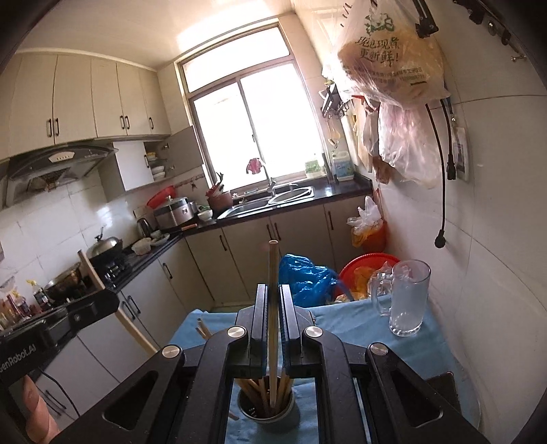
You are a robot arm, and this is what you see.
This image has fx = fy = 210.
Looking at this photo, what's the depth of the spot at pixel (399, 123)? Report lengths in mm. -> ~415 millimeters
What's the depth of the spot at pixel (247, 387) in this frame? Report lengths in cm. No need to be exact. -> ~25 centimeters
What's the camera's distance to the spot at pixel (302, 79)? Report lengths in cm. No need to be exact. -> ~150 centimeters
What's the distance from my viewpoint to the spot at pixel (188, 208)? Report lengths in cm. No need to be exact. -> ~164 centimeters
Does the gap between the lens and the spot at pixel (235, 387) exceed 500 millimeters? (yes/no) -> no
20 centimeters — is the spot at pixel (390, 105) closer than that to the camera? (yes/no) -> no
